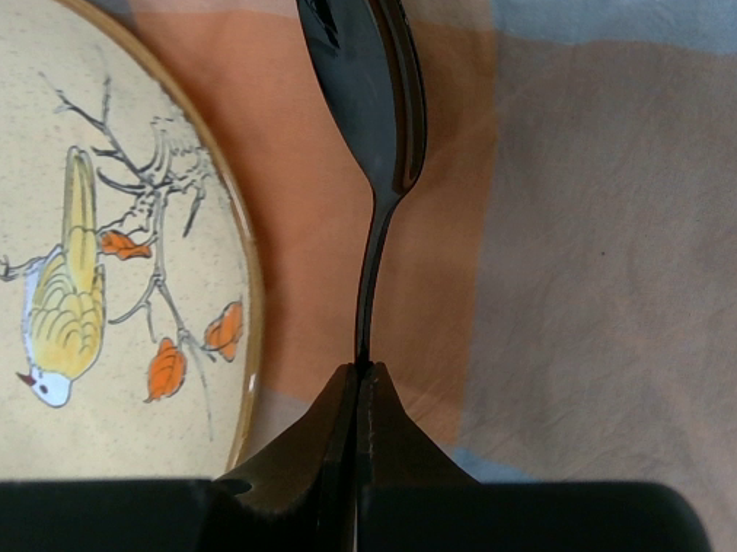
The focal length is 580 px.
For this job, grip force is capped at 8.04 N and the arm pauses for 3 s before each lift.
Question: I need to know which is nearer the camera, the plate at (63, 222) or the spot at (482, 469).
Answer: the spot at (482, 469)

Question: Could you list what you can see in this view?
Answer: There is a plate painted with a bird and a leafy branch, dark shiny cutlery, a dark gripper and a coloured cloth.

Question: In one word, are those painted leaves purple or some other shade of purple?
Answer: Orange

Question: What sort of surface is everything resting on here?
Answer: A cloth with coloured blocks

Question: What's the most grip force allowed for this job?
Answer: 8.04 N

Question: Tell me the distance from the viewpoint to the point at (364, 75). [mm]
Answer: 115 millimeters

